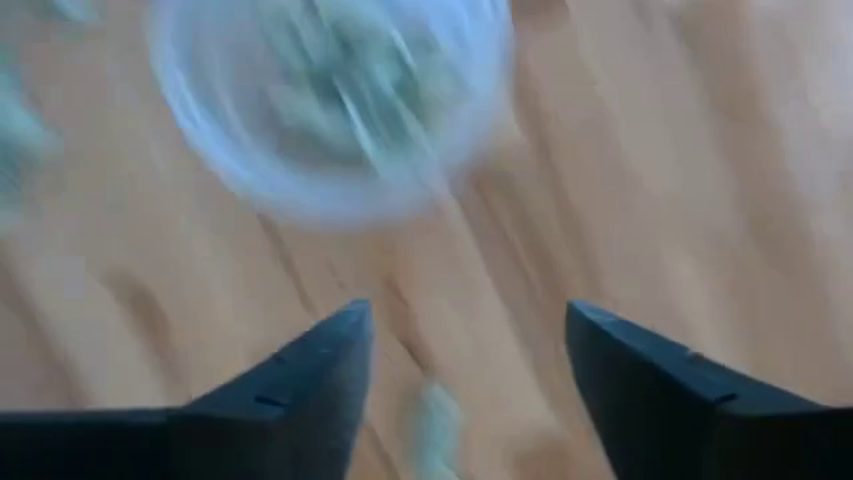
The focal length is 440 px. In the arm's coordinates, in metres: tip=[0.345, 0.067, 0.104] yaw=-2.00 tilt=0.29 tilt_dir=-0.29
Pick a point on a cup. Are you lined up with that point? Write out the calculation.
Cup: pixel (333, 92)
Where the gripper would land: (463, 261)
Offset right in the image ~ -0.065 m
Offset up in the image ~ 0.085 m
Image right, in the arm's axes = (cos(yaw), sin(yaw)) = (cos(-2.00), sin(-2.00)) = (-0.416, -0.909)
Image up, in the arm's axes = (-sin(yaw), cos(yaw)) = (0.909, -0.416)
Move = offset right * image right + offset up * image up = -0.065 * (-0.416, -0.909) + 0.085 * (0.909, -0.416) = (0.104, 0.024) m
Target = tip + move = (0.345, 0.067) + (0.104, 0.024) = (0.449, 0.091) m
Length of the move = sqrt(0.104**2 + 0.024**2) = 0.107 m
Lined up (within 0.02 m)? 0.107 >= 0.02, so no
